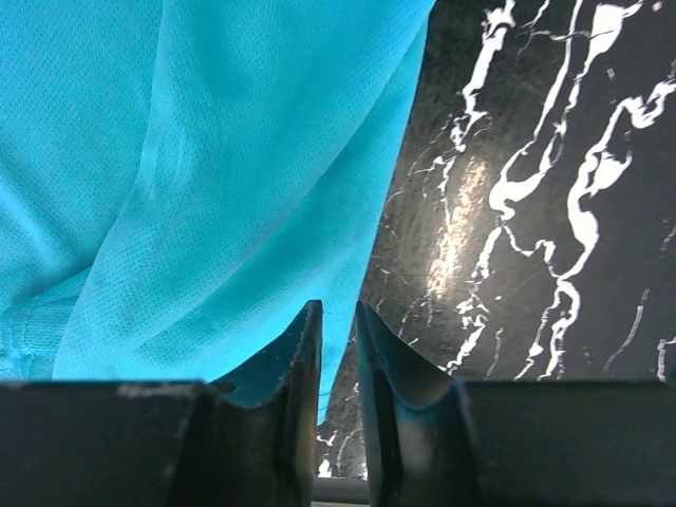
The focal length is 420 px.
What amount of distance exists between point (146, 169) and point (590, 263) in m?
0.209

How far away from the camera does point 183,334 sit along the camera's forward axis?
0.508 ft

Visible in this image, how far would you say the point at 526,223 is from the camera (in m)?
0.197

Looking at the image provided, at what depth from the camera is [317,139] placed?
140mm

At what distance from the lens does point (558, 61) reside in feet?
0.564

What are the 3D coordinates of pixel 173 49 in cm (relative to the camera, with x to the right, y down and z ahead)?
(-5.3, -6.6, 12.9)

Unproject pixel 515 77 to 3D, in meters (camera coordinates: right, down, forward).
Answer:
(0.073, -0.076, 0.172)

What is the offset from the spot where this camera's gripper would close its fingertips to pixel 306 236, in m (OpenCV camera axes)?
(-0.012, -0.028, 0.012)

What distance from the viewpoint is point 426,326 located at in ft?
0.687

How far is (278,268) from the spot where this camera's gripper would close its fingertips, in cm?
3.1

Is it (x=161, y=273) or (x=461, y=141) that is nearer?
(x=161, y=273)

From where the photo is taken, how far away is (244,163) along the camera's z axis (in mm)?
143

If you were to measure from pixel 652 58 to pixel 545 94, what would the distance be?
0.162 feet

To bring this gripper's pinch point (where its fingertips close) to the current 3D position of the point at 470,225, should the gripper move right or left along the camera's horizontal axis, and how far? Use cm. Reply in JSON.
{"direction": "right", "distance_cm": 6.2}

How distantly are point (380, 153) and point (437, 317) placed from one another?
93 millimetres

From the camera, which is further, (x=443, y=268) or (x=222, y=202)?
(x=443, y=268)

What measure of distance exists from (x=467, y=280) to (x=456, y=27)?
11.1 cm

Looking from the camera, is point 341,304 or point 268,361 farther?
point 341,304

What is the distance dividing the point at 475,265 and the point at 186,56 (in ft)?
0.494

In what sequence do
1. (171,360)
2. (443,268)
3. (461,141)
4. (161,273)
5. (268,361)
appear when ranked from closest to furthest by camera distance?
(268,361)
(161,273)
(171,360)
(461,141)
(443,268)

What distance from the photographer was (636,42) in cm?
17.4

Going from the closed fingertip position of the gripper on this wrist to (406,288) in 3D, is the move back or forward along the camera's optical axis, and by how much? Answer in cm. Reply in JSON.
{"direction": "forward", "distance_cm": 5.1}

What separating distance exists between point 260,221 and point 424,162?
0.078 metres

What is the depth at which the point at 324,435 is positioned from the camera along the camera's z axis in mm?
226

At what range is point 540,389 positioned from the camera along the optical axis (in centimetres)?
3.3

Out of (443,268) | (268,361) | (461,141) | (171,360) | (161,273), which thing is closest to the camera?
(268,361)

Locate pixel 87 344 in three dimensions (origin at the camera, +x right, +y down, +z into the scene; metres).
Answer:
(-0.083, 0.028, 0.133)
